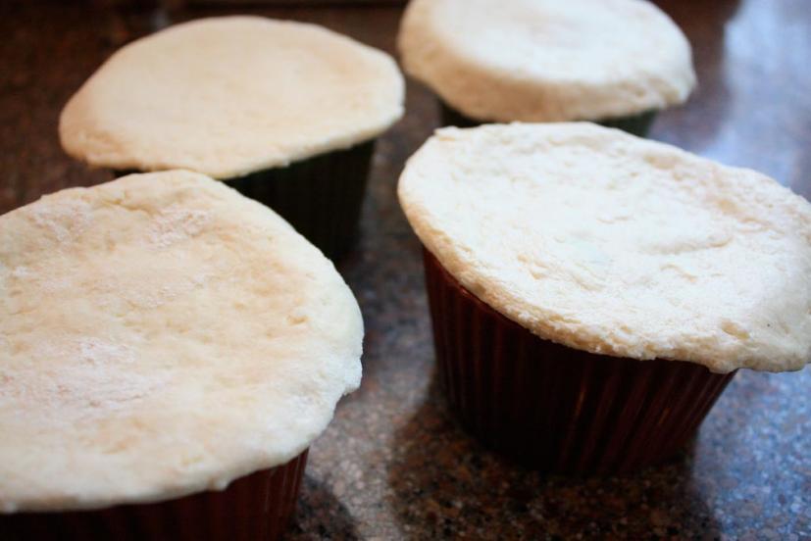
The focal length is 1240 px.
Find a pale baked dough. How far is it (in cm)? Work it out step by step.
Position in the image: (232, 99)
Endpoints: (62, 117), (400, 81)
Size in pixels = √((400 - 62)² + (117 - 81)²) = 340 px
Physical size ≈ 11.3 cm
Distance from the camera = focal length · physical size / size in pixels = 1240 · 11.3 / 340 = 41.2 cm
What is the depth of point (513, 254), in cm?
34.1
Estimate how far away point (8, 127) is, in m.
0.484
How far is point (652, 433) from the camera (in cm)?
35.5
